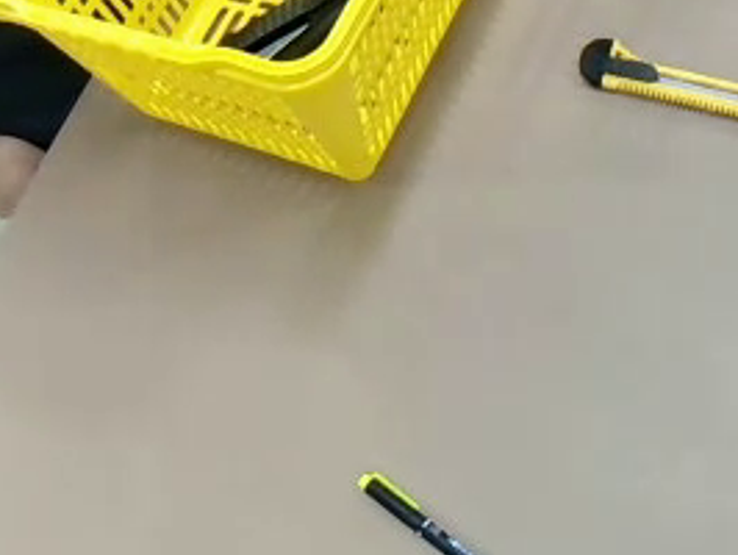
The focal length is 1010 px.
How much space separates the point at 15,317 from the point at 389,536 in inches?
12.22

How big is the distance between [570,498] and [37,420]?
0.353m

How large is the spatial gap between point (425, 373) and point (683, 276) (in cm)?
16.9

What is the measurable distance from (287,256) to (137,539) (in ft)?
0.674

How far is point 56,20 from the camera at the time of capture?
51.9 cm

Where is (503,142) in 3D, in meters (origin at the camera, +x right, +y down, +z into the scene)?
(0.087, -0.089, 0.653)

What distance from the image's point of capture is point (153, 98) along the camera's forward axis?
630 mm

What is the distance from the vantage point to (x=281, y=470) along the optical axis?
0.603m

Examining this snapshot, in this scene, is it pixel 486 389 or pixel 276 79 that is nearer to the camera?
pixel 276 79

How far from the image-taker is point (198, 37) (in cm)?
73.3

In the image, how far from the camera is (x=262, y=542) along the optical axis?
588mm

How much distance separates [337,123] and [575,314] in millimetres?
184

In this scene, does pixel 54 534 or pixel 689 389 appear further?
pixel 54 534

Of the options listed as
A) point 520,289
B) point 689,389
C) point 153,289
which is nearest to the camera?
point 689,389

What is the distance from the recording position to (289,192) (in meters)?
0.671

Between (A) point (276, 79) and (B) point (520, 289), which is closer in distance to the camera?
(A) point (276, 79)

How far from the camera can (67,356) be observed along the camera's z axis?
0.663 m

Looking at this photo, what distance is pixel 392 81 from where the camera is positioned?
59.9cm

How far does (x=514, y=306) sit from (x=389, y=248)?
3.54 inches

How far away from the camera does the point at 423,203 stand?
648 mm

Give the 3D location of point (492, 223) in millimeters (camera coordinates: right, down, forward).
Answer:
(78, -35, 633)

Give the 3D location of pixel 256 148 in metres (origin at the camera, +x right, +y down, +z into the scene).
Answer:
(-0.078, -0.088, 0.683)

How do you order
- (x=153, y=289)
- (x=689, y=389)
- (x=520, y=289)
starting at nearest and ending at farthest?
1. (x=689, y=389)
2. (x=520, y=289)
3. (x=153, y=289)
